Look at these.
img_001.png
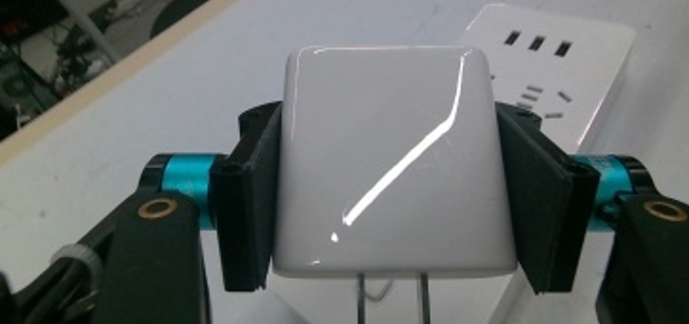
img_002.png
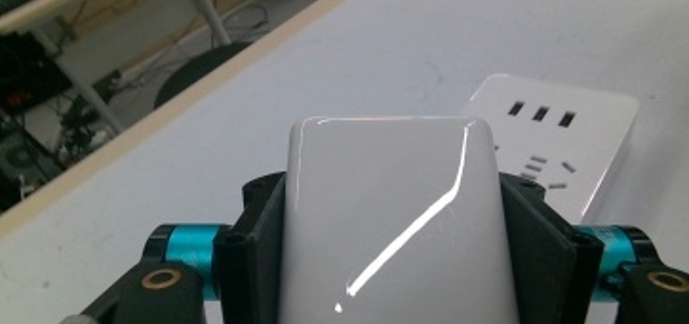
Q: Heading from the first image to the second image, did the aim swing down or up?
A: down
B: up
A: B
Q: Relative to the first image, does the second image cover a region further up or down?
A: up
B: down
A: A
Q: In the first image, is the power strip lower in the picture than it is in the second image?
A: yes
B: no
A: B
